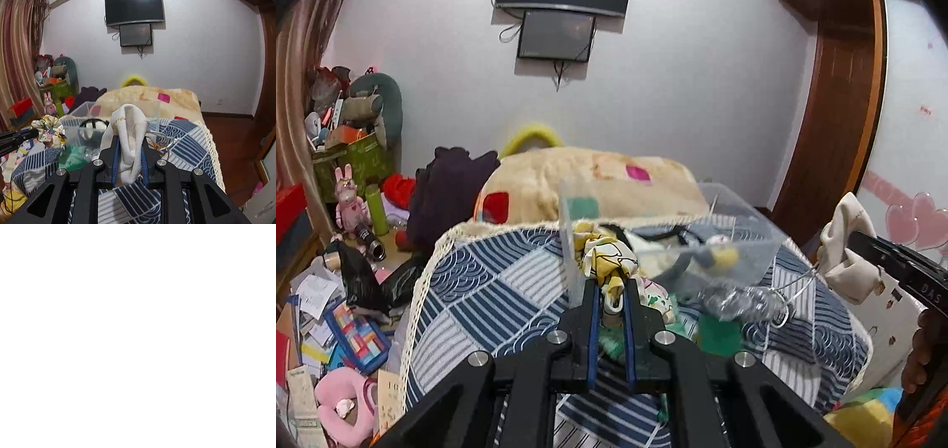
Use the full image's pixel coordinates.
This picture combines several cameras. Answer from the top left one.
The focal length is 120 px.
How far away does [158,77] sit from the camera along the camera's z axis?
1534 millimetres

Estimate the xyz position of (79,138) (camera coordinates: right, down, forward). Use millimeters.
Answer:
(-145, 67, 272)

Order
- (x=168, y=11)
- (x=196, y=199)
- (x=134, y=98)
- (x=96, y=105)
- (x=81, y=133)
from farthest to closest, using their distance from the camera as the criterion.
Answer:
1. (x=168, y=11)
2. (x=134, y=98)
3. (x=96, y=105)
4. (x=81, y=133)
5. (x=196, y=199)

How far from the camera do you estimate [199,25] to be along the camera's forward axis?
1.09 meters

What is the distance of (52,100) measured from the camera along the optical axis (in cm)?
96.1

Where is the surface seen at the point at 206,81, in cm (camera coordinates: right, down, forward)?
(94.7, -40.8, 143.3)

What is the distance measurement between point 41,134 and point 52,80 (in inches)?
59.97

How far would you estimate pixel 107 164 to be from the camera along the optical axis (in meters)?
0.08

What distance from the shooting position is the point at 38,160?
242mm

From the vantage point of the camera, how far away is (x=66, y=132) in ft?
0.89

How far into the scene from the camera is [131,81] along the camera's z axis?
1.60m

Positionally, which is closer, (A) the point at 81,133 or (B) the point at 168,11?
(A) the point at 81,133

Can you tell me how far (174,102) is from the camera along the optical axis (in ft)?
2.53

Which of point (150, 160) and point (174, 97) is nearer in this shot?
point (150, 160)

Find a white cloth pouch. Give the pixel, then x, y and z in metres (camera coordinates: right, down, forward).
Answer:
[129, 129], at (-0.008, 0.017, 0.115)

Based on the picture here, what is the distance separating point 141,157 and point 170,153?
0.18 metres

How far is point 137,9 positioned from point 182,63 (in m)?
0.90

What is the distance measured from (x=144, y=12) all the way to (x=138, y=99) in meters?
1.15
